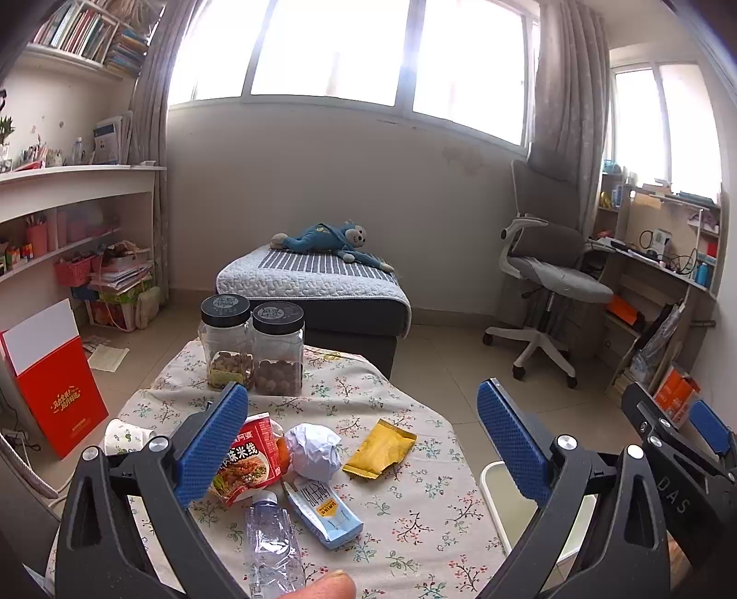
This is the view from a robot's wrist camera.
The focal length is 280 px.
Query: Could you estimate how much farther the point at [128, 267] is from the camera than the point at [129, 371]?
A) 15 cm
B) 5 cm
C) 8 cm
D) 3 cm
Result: A)
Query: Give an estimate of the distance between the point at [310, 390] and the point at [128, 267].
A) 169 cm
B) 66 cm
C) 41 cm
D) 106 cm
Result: D)
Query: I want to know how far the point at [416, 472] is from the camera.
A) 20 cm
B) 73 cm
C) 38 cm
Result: C)
